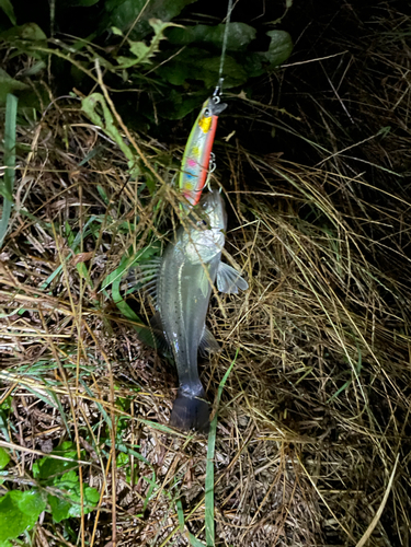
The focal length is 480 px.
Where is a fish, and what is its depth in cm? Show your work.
Pixel: (191, 302)
Opposite edges: (180, 429), (204, 195)
Span in pixels = sqrt((204 - 180)^2 + (429 - 195)^2) = 235 px
Physical span: about 27.8 cm
Distance = focal length * physical span / span in pixels = 480 * 27.8 / 235 = 56.8 cm
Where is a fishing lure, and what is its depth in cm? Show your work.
Pixel: (201, 149)
Opposite edges: (187, 200), (220, 80)
Span in pixels = sqrt((220 - 187)^2 + (200 - 80)^2) = 124 px
Physical span: about 11.7 cm
Distance = focal length * physical span / span in pixels = 480 * 11.7 / 124 = 45.3 cm
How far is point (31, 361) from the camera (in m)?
0.572
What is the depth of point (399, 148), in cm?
65.2
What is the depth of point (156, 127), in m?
0.533
